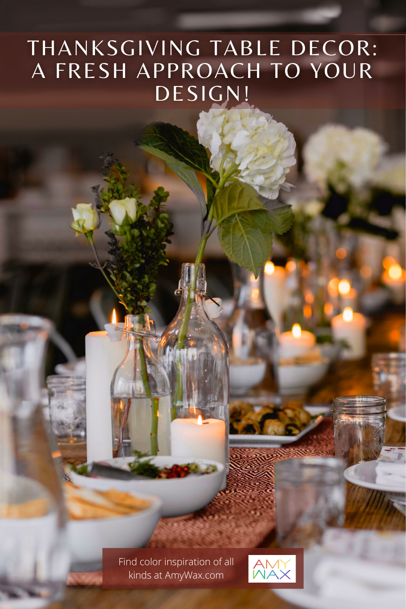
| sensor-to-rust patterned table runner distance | 1.31 m |
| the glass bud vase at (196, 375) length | 0.31 m |
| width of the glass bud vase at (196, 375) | 0.08 m |
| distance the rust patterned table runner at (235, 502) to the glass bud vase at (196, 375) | 0.19 m |
